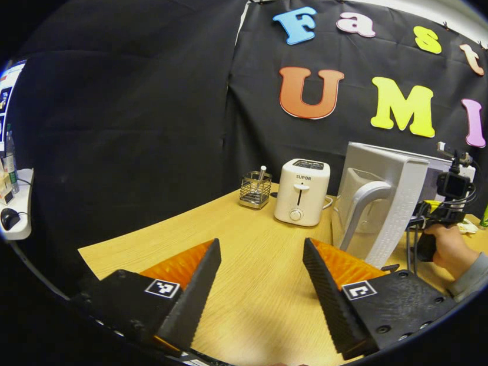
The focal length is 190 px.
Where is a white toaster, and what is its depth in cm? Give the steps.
Pixel: (304, 174)
Edge pixels: (279, 188), (325, 196)
Size in the image = sqrt((325 - 279)**2 + (196 - 188)**2) = 47 px
Physical size ~ 11.3 cm
Distance from the camera = focal length * physical size / size in the image = 190 * 11.3 / 47 = 45.7 cm
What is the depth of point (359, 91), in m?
0.755
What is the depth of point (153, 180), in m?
0.682
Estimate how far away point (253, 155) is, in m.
0.914
